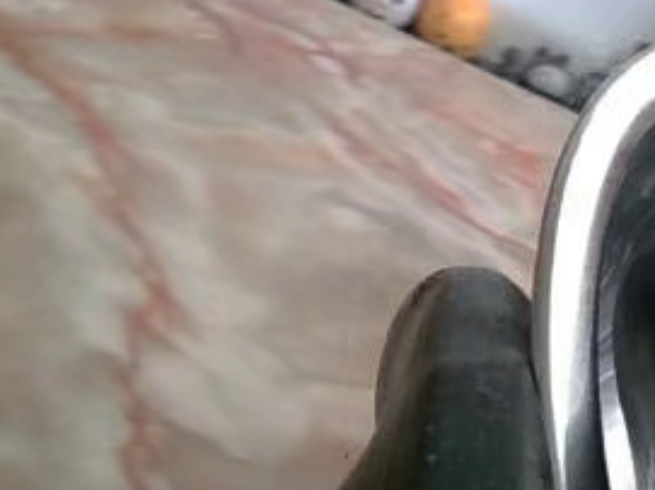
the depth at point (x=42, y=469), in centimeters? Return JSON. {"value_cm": 25.4}
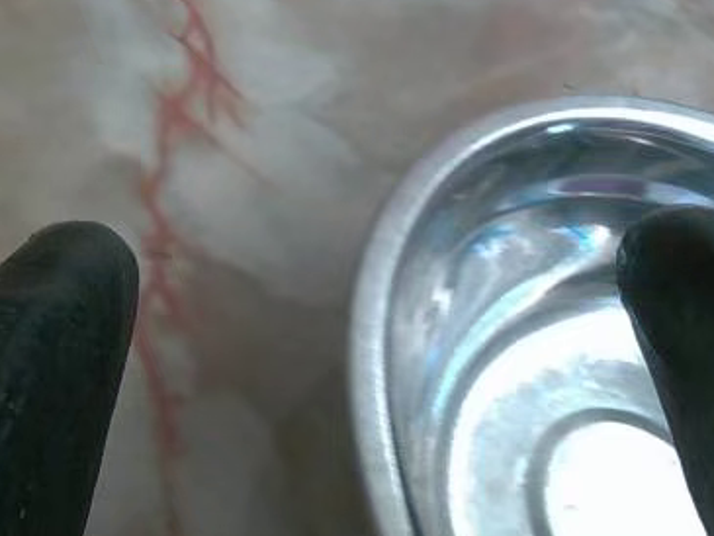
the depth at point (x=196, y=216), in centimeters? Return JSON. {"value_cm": 17.7}
